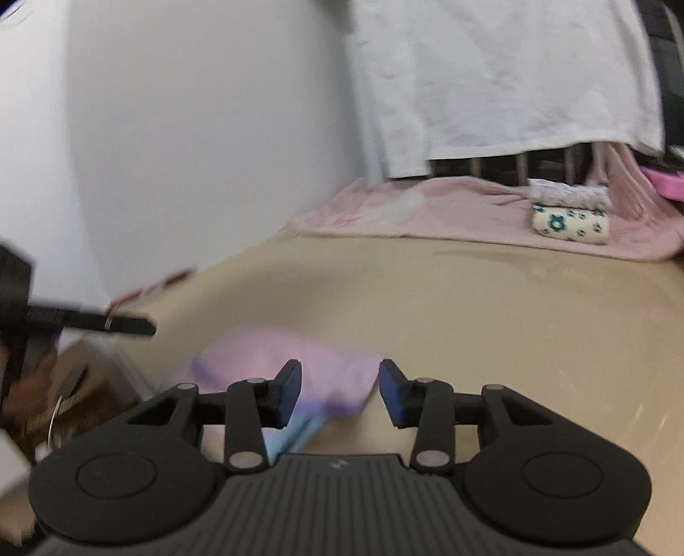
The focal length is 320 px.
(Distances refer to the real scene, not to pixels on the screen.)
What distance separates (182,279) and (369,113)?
80.4cm

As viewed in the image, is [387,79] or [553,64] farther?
[387,79]

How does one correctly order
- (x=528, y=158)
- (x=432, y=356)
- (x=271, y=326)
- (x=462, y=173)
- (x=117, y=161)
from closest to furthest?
(x=432, y=356), (x=271, y=326), (x=117, y=161), (x=528, y=158), (x=462, y=173)

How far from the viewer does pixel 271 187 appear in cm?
74.5

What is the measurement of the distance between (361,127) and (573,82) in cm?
71.5

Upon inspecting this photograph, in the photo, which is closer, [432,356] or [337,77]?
[432,356]

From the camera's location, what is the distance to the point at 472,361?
0.255m

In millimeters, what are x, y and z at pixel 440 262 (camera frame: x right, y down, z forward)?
(145, -41, 461)

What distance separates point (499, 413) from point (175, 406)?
8.8 centimetres

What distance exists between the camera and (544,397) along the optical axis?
19.7cm

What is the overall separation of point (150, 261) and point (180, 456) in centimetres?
58.9

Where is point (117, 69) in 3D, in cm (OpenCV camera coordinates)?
(-42.0, -41.0, 36.9)

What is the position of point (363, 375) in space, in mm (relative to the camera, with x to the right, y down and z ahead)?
(16, 69, 253)

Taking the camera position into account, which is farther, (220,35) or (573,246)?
(220,35)

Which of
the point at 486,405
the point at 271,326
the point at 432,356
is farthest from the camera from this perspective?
the point at 271,326

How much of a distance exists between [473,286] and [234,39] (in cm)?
74.9

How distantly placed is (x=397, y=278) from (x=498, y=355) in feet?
0.674

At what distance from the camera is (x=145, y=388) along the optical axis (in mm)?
283

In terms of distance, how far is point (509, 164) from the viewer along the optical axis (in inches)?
28.23

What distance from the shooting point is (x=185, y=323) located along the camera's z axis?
41.7 centimetres

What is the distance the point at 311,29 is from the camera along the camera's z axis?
730 mm

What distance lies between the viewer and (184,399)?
7.9 cm

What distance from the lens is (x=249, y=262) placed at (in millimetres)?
627
